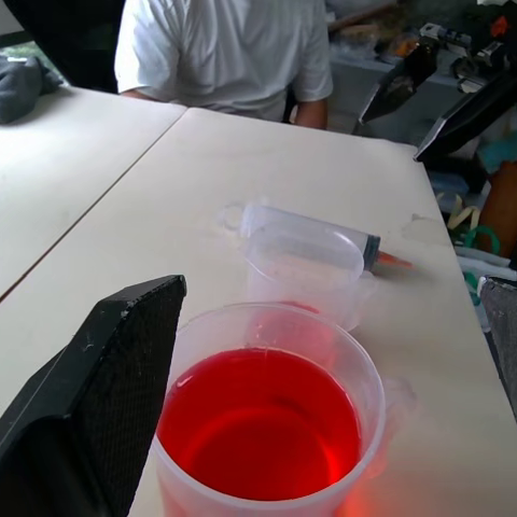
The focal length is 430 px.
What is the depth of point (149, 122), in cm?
61.2
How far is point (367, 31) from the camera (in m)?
1.362
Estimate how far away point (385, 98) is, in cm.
30.4
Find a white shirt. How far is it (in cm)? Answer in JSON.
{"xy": [228, 55], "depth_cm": 91.7}
